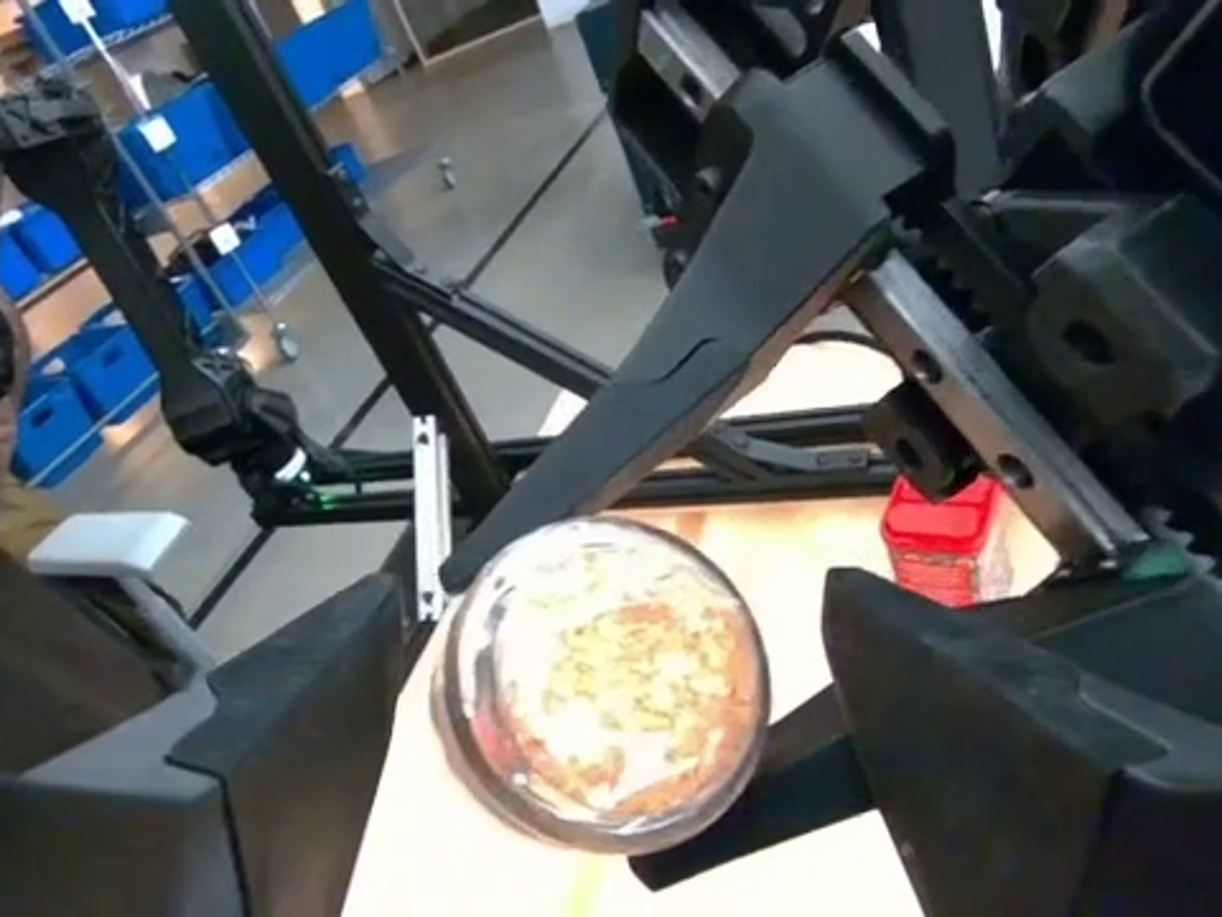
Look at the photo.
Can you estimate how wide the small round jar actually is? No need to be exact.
3 cm
